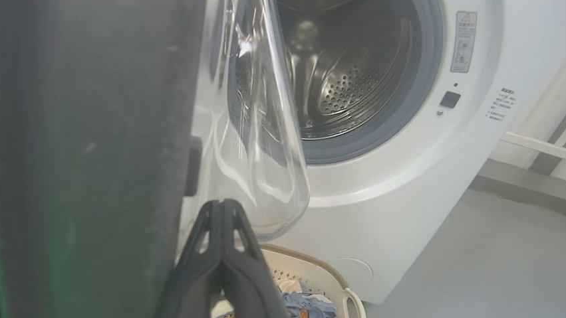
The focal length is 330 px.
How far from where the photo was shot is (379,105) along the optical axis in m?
0.535

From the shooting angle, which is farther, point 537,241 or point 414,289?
point 537,241

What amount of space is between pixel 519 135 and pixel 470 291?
854mm

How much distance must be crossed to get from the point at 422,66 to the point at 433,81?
0.108 ft

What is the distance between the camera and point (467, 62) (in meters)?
0.487

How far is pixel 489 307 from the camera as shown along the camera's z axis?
2.761 ft

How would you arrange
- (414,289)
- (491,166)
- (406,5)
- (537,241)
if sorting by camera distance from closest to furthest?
(406,5) < (414,289) < (537,241) < (491,166)

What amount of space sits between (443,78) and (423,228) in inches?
10.19

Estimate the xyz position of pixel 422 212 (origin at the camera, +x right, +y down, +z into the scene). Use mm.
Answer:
(231, 90, 595)

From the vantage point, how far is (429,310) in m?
0.768

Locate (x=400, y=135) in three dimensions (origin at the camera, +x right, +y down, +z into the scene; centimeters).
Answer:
(18.1, -3.7, 54.5)

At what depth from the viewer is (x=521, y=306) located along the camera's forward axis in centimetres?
88.2

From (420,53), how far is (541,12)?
0.471ft

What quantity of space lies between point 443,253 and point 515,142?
0.751m

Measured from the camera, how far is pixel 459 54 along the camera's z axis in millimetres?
482

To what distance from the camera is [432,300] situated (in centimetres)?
80.2

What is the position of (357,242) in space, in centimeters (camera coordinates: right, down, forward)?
(13.3, 15.2, 62.8)

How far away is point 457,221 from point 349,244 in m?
0.698

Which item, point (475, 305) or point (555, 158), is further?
point (555, 158)

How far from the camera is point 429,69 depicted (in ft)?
1.615

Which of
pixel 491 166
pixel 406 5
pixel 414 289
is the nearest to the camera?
pixel 406 5

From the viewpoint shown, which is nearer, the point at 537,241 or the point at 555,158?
the point at 537,241

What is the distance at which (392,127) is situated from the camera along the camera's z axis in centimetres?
53.7
